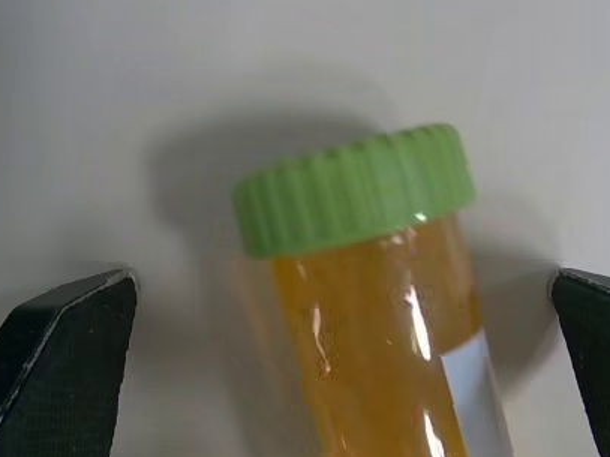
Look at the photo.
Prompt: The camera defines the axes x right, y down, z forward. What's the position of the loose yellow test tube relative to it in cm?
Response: [1.4, 2.3, 8.3]

